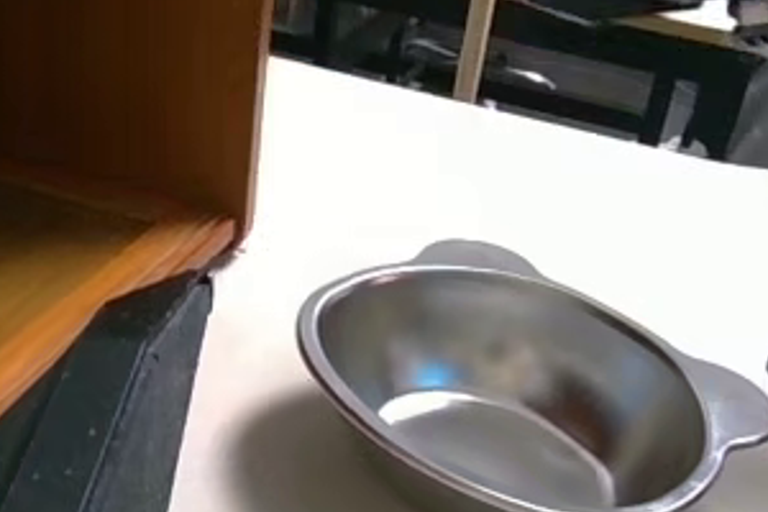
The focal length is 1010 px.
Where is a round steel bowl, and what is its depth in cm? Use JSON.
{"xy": [538, 421], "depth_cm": 39.3}
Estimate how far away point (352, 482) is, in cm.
34.9
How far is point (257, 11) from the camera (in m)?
0.411
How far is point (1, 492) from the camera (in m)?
0.072
